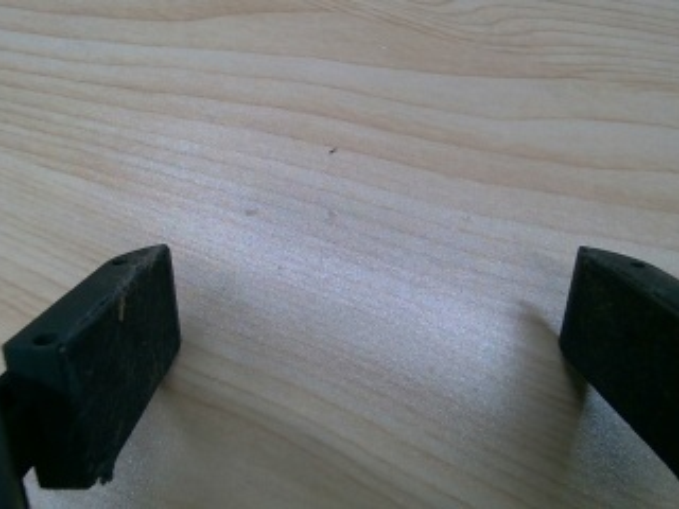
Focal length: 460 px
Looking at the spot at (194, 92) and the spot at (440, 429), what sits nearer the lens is the spot at (440, 429).
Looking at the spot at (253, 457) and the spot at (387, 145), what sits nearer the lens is the spot at (253, 457).
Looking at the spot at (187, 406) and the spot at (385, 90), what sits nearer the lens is the spot at (187, 406).
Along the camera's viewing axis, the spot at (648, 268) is 79 mm out.
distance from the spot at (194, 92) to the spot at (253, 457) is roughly 100 mm
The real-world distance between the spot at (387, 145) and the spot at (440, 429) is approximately 73 mm.
